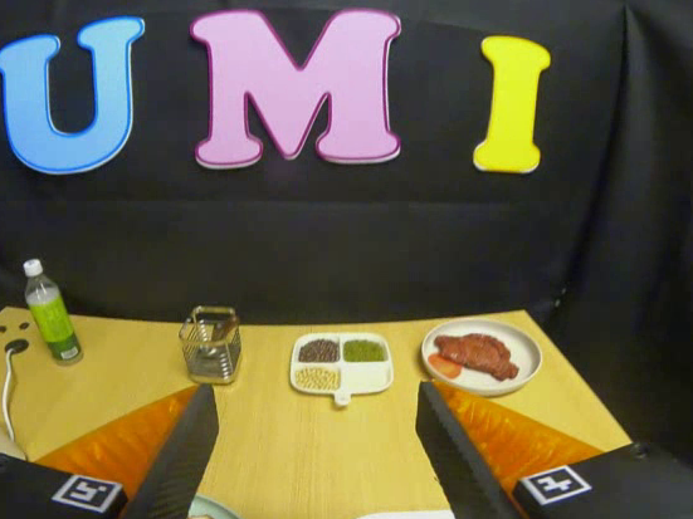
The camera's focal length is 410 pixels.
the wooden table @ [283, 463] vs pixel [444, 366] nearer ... wooden table @ [283, 463]
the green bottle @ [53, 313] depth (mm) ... 553
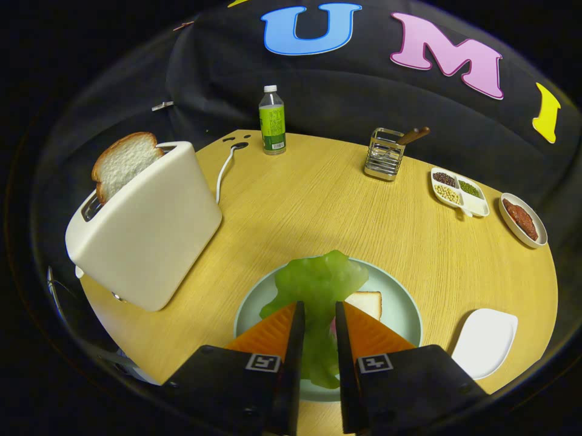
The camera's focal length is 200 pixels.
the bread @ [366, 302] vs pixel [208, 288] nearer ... bread @ [366, 302]
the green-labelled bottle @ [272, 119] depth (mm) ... 431
